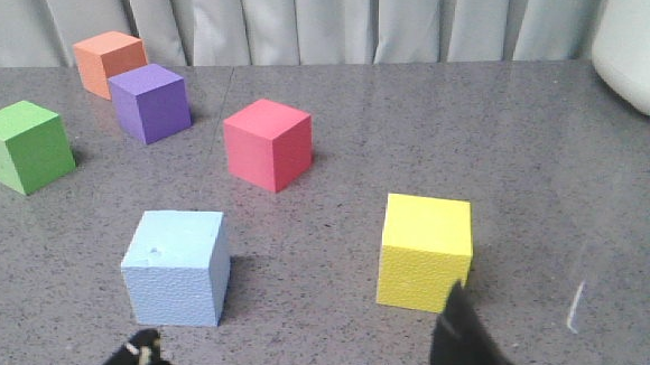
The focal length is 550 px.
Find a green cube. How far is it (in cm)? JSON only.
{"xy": [20, 139], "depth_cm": 51.4}
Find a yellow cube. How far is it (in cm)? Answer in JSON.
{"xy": [427, 240], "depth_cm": 37.8}
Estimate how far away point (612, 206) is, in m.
0.50
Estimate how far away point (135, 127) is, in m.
0.61
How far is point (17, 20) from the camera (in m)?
0.75
